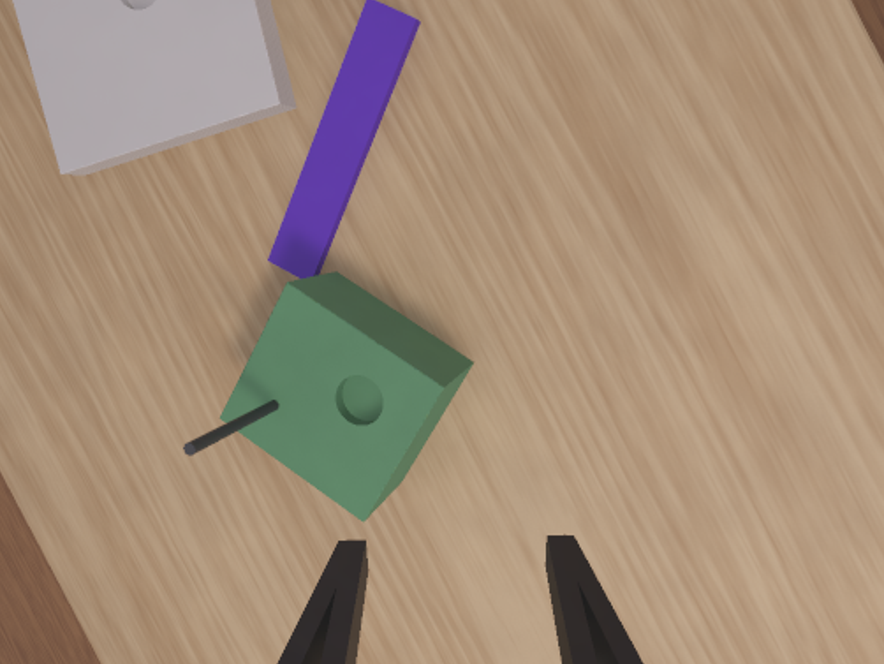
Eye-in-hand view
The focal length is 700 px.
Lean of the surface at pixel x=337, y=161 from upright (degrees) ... 90
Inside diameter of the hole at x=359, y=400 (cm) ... 2.6
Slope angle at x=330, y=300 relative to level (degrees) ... 89
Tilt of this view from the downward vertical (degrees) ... 21
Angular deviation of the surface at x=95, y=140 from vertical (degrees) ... 90
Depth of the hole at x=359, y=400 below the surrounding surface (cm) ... 0.8
